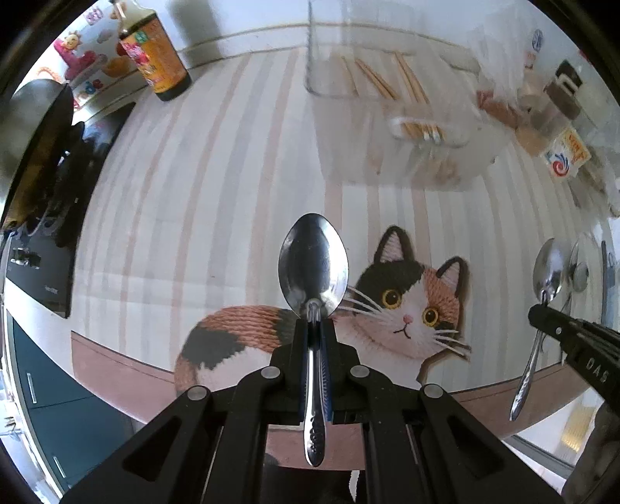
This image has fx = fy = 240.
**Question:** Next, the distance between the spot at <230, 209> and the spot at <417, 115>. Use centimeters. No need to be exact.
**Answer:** 17 centimeters.

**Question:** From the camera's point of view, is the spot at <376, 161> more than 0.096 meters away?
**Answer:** Yes.

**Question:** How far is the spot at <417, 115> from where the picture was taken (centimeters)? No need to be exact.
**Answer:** 11 centimeters.

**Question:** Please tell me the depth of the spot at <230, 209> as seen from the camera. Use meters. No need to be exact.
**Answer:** 0.21 meters.

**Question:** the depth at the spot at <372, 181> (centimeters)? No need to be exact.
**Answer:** 20 centimeters.

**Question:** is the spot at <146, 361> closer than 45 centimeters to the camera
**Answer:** Yes.

